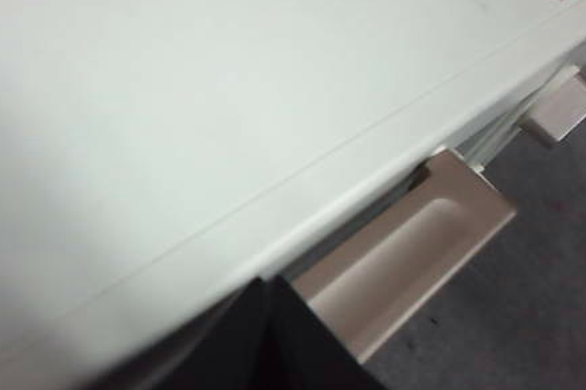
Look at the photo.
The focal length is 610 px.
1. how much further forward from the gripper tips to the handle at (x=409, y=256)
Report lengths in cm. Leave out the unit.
2.3
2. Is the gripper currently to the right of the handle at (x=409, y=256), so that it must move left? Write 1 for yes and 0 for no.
0
